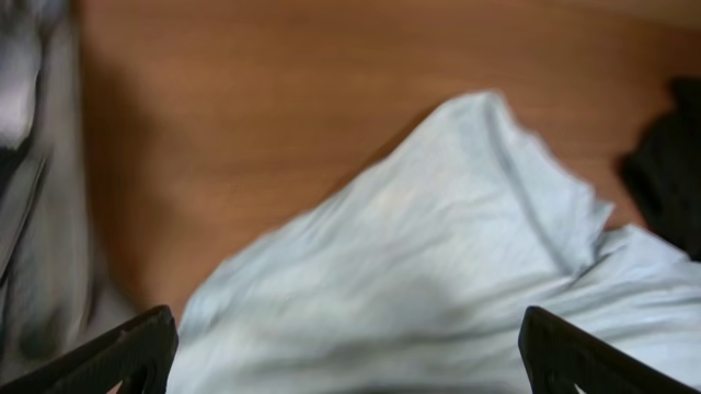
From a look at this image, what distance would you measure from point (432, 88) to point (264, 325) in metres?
0.278

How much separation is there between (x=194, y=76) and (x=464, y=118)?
0.263 metres

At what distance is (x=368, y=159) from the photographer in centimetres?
32.0

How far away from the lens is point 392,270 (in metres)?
0.299

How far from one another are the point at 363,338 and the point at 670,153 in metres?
0.510

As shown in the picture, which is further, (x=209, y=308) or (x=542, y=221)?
(x=542, y=221)

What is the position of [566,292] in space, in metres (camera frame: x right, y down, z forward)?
(0.220, 0.097, 0.360)

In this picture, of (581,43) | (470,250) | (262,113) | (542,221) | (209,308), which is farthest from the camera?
(581,43)

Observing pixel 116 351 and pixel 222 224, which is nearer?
pixel 116 351

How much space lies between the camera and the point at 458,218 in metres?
0.337

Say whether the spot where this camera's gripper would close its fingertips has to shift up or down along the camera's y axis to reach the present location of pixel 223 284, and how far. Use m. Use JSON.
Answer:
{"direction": "down", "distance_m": 0.027}

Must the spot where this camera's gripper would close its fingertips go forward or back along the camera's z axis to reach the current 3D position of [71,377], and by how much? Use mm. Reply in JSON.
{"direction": "back", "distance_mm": 34}

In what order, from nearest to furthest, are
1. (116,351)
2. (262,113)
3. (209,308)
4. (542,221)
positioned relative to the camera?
(116,351) → (209,308) → (262,113) → (542,221)

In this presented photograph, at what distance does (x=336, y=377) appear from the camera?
0.853 feet

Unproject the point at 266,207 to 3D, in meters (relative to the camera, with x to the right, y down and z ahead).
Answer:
(-0.066, 0.007, 0.276)

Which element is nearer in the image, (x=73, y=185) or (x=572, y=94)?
(x=73, y=185)

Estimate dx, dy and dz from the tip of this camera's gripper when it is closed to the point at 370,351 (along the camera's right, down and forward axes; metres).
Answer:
(0.016, 0.085, 0.179)

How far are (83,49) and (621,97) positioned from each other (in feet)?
2.035

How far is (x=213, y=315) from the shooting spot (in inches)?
9.55

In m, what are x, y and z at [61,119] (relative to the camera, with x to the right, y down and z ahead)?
(-0.173, -0.047, 0.210)

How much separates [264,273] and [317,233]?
0.051 m

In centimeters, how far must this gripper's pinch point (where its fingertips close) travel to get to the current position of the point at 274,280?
17.9

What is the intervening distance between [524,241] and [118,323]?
13.64 inches

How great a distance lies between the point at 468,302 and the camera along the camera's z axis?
0.316 meters

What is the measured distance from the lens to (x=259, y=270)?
26.1 cm

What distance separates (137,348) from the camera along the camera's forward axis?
78 millimetres

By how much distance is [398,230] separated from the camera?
311 millimetres
